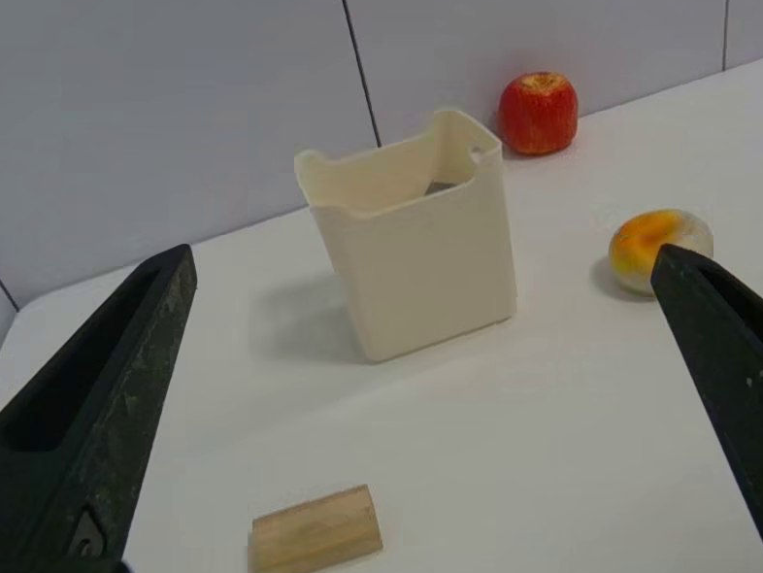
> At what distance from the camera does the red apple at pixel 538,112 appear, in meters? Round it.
The red apple at pixel 538,112 is at a depth of 0.59 meters.
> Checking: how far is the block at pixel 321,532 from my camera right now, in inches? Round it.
The block at pixel 321,532 sits 12 inches from the camera.
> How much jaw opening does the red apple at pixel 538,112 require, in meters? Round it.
To grasp the red apple at pixel 538,112, the gripper must open about 0.07 meters.
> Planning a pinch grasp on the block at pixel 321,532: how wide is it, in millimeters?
The physical width of the block at pixel 321,532 comes out to 32 millimeters.
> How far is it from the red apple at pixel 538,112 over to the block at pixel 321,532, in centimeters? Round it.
The vector from the red apple at pixel 538,112 to the block at pixel 321,532 has a length of 44 centimeters.
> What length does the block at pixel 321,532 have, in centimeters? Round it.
At its longest, the block at pixel 321,532 measures roughly 7 centimeters.
